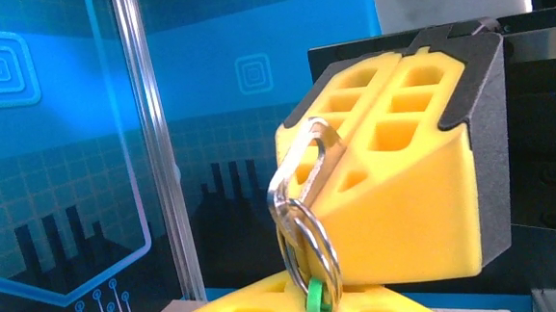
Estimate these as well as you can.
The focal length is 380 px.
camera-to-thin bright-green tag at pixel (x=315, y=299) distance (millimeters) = 71
